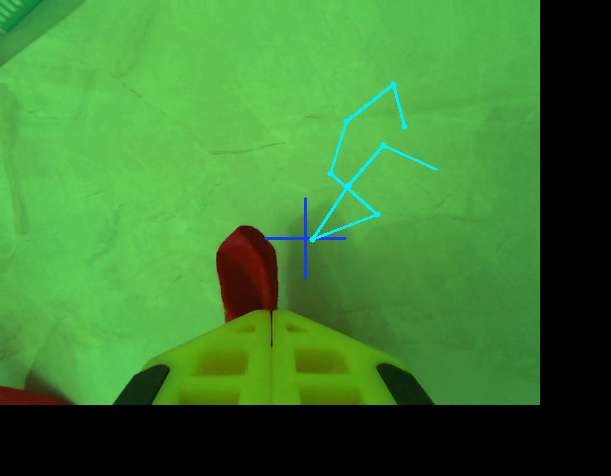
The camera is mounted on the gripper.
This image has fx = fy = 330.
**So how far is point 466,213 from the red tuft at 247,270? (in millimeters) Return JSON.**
{"value_mm": 64}

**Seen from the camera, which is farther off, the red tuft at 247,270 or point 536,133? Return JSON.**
{"value": "red tuft at 247,270"}

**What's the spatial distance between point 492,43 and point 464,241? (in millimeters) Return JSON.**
{"value_mm": 49}

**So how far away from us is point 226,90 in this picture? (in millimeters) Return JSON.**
{"value_mm": 130}

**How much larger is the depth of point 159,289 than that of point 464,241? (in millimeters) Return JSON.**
{"value_mm": 88}

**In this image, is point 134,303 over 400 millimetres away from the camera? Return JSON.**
{"value": false}

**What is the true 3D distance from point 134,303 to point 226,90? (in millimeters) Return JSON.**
{"value_mm": 135}

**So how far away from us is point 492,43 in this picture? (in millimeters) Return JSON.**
{"value_mm": 79}

